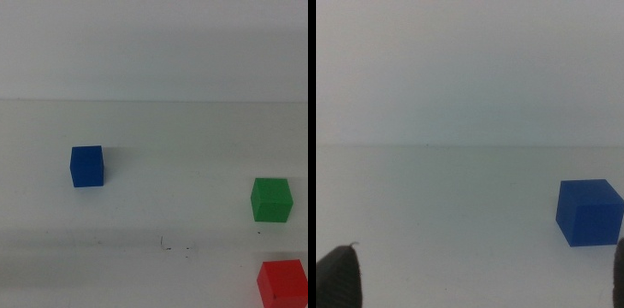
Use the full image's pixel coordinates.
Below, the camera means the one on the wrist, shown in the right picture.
Find the left/right offset of the blue cube at <590, 213> relative to the tips of the gripper.
A) left by 11.3 centimeters
B) right by 11.3 centimeters
Answer: B
Would the gripper still be short of the blue cube at <590, 213> after advancing 20 centimeters in the direction it points?
A) No
B) Yes
Answer: B
